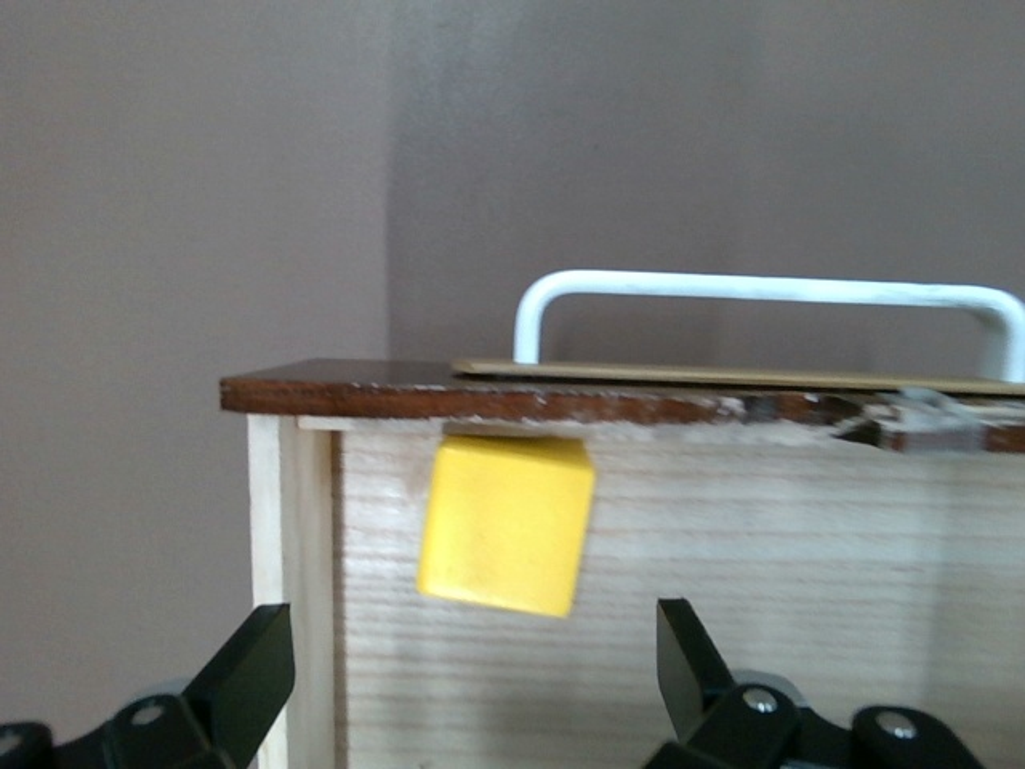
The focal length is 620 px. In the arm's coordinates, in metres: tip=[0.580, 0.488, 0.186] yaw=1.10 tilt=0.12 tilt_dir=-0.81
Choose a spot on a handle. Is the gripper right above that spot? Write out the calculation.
Handle: pixel (1001, 311)
Where the gripper would land: (481, 573)
Gap right in the picture ≈ 0.158 m
Gap up in the picture ≈ 0.073 m
Picture right, in the arm's axes = (cos(yaw), sin(yaw)) = (cos(1.10), sin(1.10)) = (0.454, 0.891)
Picture up, in the arm's axes = (-sin(yaw), cos(yaw)) = (-0.891, 0.454)
Move = gap right × picture right + gap up × picture up = 0.158 × (0.454, 0.891) + 0.073 × (-0.891, 0.454) = (0.007, 0.174) m
Goal = tip + move = (0.580, 0.488) + (0.007, 0.174) = (0.587, 0.662) m
Length of the move = √(0.007² + 0.174²) = 0.174 m
Lined up (within 0.02 m)? 0.174 ≥ 0.02, so no
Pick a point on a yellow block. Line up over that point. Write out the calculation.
Yellow block: pixel (510, 497)
Where the gripper would land: (481, 573)
Gap right in the picture ≈ 0.009 m
Gap up in the picture ≈ 0.024 m
Picture right, in the arm's axes = (cos(yaw), sin(yaw)) = (cos(1.10), sin(1.10)) = (0.454, 0.891)
Picture up, in the arm's axes = (-sin(yaw), cos(yaw)) = (-0.891, 0.454)
Move = gap right × picture right + gap up × picture up = 0.009 × (0.454, 0.891) + 0.024 × (-0.891, 0.454) = (-0.017, 0.019) m
Goal = tip + move = (0.580, 0.488) + (-0.017, 0.019) = (0.563, 0.507) m
Length of the move = √((-0.017)² + 0.019²) = 0.025 m
Lined up already (within 0.02 m)? 0.025 ≥ 0.02, so no
